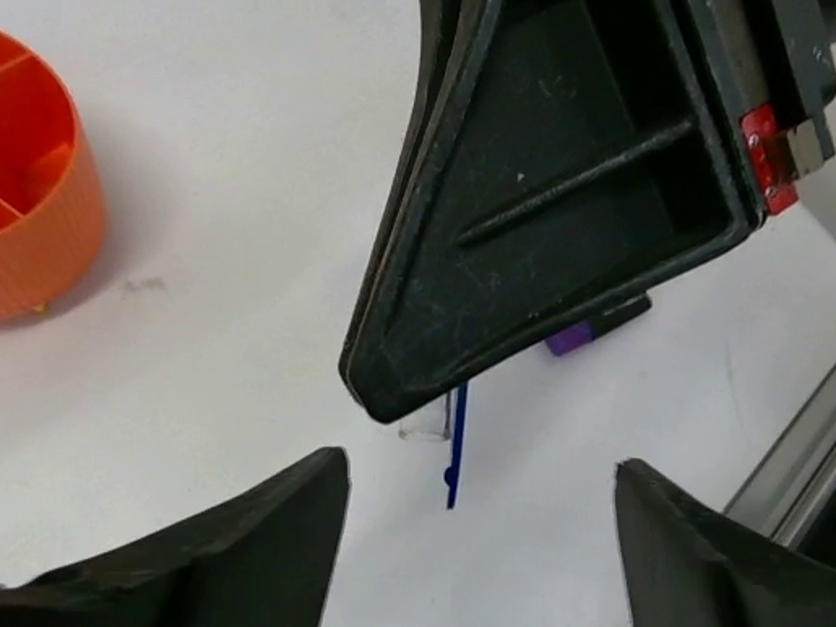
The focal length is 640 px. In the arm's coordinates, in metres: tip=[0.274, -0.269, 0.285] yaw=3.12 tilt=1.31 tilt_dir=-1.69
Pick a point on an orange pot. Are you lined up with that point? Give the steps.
Orange pot: pixel (21, 260)
Spot straight below the gripper: (347, 592)
Error right in the picture ≈ -0.190 m
Error up in the picture ≈ 0.148 m
Picture right, in the arm's axes = (cos(yaw), sin(yaw)) = (cos(3.12), sin(3.12)) = (-1.000, 0.022)
Picture up, in the arm's axes = (-sin(yaw), cos(yaw)) = (-0.022, -1.000)
Move = error right · picture right + error up · picture up = -0.190 · (-1.000, 0.022) + 0.148 · (-0.022, -1.000) = (0.187, -0.152) m
Target = tip + move = (0.274, -0.269) + (0.187, -0.152) = (0.461, -0.421) m
Distance to move = √(0.187² + (-0.152)²) = 0.241 m
Lined up (within 0.02 m)? 0.241 ≥ 0.02, so no
